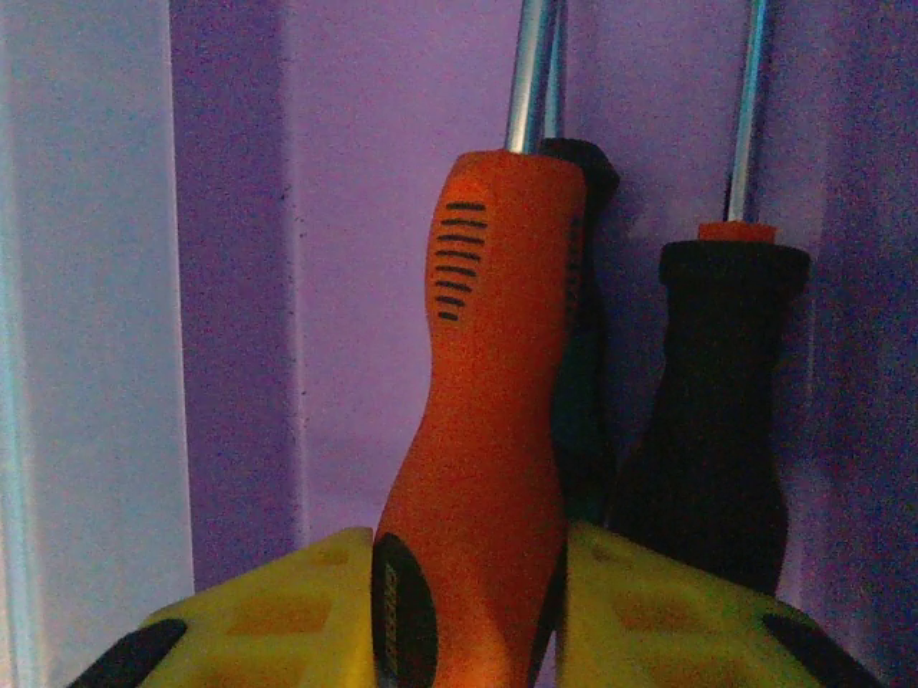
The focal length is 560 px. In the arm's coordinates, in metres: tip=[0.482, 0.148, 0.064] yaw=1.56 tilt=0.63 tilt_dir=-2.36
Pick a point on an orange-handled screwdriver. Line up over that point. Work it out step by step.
Orange-handled screwdriver: at (482, 414)
Spot straight below the gripper: (469, 558)
Gap right in the picture ≈ 0.010 m
Gap up in the picture ≈ 0.027 m
Picture right, in the arm's axes = (cos(yaw), sin(yaw)) = (cos(1.56), sin(1.56)) = (0.011, 1.000)
Picture up, in the arm's axes = (-sin(yaw), cos(yaw)) = (-1.000, 0.011)
Move = gap right × picture right + gap up × picture up = 0.010 × (0.011, 1.000) + 0.027 × (-1.000, 0.011) = (-0.027, 0.010) m
Target = tip + move = (0.482, 0.148) + (-0.027, 0.010) = (0.455, 0.158) m
Length of the move = √((-0.027)² + 0.010²) = 0.029 m
Already lined up (within 0.02 m)? 0.029 ≥ 0.02, so no
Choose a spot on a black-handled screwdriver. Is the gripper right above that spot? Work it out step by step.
Black-handled screwdriver: at (719, 387)
Spot straight below the gripper: (469, 558)
Gap right in the picture ≈ 0.037 m
Gap up in the picture ≈ 0.027 m
Picture right, in the arm's axes = (cos(yaw), sin(yaw)) = (cos(1.56), sin(1.56)) = (0.011, 1.000)
Picture up, in the arm's axes = (-sin(yaw), cos(yaw)) = (-1.000, 0.011)
Move = gap right × picture right + gap up × picture up = 0.037 × (0.011, 1.000) + 0.027 × (-1.000, 0.011) = (-0.027, 0.037) m
Target = tip + move = (0.482, 0.148) + (-0.027, 0.037) = (0.455, 0.185) m
Length of the move = √((-0.027)² + 0.037²) = 0.046 m
Lined up (within 0.02 m)? 0.046 ≥ 0.02, so no
